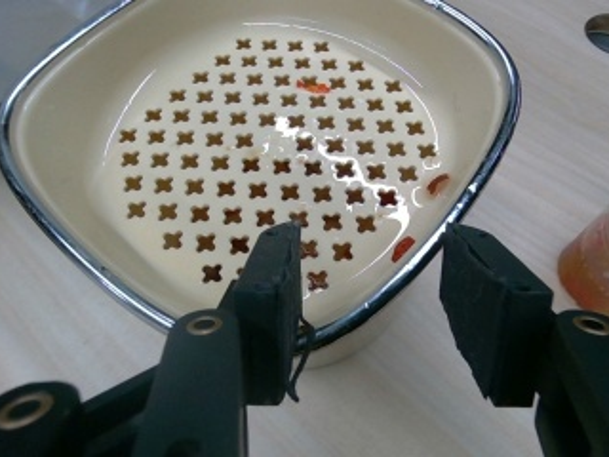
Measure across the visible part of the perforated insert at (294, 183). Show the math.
Physical size ≈ 16.6 cm
Edge pixels: (10, 183), (484, 183)
Size in the image = 484 - 10 = 474 px
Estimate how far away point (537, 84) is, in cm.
30.2
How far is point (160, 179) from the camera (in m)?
0.194
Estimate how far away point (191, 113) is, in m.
0.207
